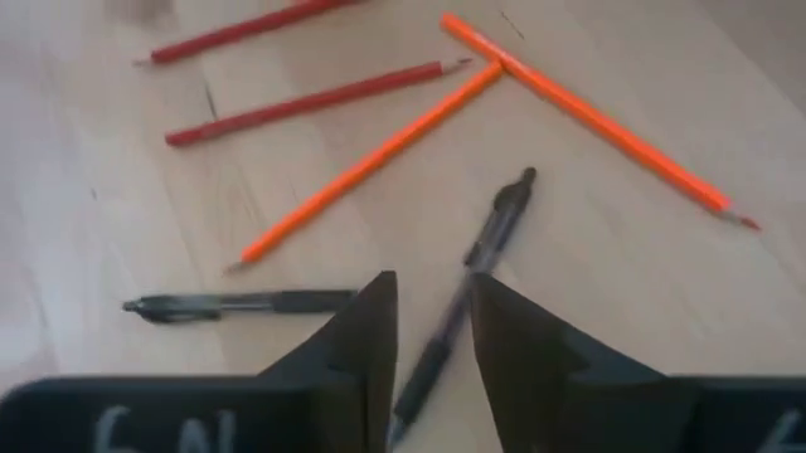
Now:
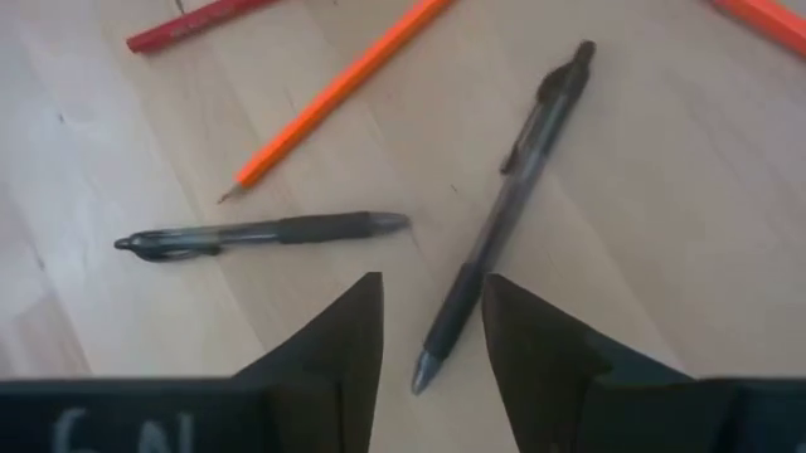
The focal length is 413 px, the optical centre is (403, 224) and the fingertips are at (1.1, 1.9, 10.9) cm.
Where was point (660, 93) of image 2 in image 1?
[585, 209]
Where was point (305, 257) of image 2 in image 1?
[294, 326]
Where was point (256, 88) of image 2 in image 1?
[267, 182]
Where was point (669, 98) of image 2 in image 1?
[591, 213]
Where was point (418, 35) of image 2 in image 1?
[404, 151]
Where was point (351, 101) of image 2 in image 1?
[345, 198]
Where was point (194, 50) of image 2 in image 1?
[219, 149]
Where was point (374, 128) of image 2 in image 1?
[361, 221]
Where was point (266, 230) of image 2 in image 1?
[262, 301]
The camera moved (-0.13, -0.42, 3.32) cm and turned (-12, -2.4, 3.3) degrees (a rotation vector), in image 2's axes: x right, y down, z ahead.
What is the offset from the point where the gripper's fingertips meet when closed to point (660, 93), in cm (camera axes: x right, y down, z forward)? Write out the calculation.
Match in image 1: (585, 209)
Lens distortion: small
Corrected for the turn = (585, 209) rotated by (12, 2.4, -3.3) degrees = (609, 107)
Shift in x = 609 − 660 = -51 px
Pixels from centre = 609 − 403 = 206 px
Depth = (focal length × move right − pixels from centre × move ahead) / shift = (413 × (-0.13) − 206 × 3.32) / (-51) = (-53.69 − 683.92) / (-51) = -737.61 / (-51) = 14.5 cm
Right of the camera = (x − centre x) × depth / focal length = (660 − 403) × 14.5 / 413 = 9.0 cm
Down from the camera = (y − centre y) × depth / focal length = (93 − 224) × 14.5 / 413 = -4.6 cm
Offset = (right, down, depth) − fingertips = (9.0, -4.6, 14.5) − (1.1, 1.9, 10.9) = (7.9, -6.5, 3.6) cm
Would the fingertips close on that exact spot? no
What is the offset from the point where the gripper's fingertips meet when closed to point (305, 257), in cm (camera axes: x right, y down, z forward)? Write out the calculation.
Match in image 1: (294, 326)
Lens distortion: small, but the shift is too small to rely on once the turn is undone
Depth by eye ≈ 17.3 cm
Right of the camera = (x − centre x) × depth / focal length = (305 − 403) × 17.3 / 413 = -4.1 cm
Down from the camera = (y − centre y) × depth / focal length = (257 − 224) × 17.3 / 413 = 1.4 cm
Offset = (right, down, depth) − fingertips = (-4.1, 1.4, 17.3) − (1.1, 1.9, 10.9) = (-5.2, -0.5, 6.4) cm
Would the fingertips close on that exact spot? no
